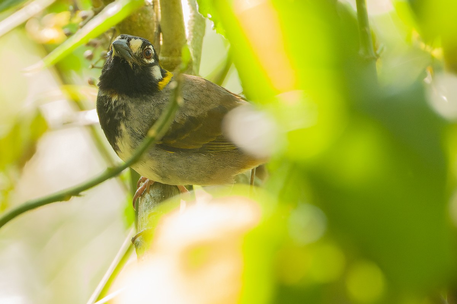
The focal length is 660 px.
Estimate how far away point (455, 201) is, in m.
0.209
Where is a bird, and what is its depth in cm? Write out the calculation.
Position in the image: (187, 130)
Endpoints: (104, 63), (233, 180)
Span in pixels = √((233 − 104)² + (180 − 63)²) = 174 px
Real span ≈ 12.3 cm
Depth = focal length × real span / span in pixels = 660 × 12.3 / 174 = 46.7 cm
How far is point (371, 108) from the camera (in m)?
0.211
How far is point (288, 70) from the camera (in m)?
0.214
